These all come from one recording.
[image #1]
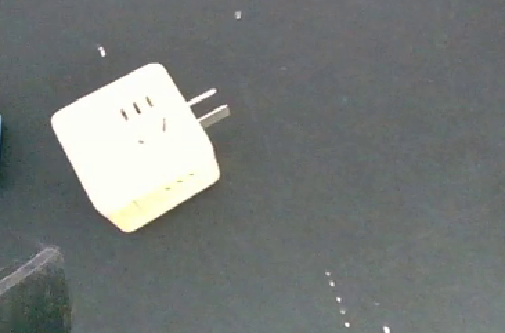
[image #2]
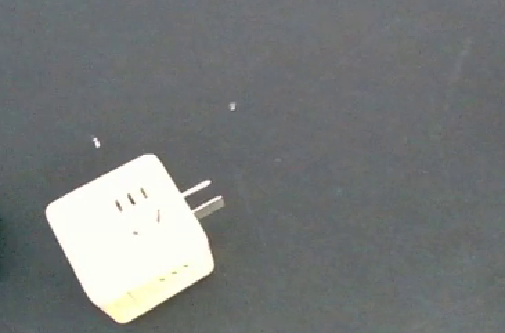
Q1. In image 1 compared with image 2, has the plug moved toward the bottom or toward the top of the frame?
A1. Toward the top

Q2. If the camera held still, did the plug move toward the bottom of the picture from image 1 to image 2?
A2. Yes

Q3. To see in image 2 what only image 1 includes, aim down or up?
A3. Down

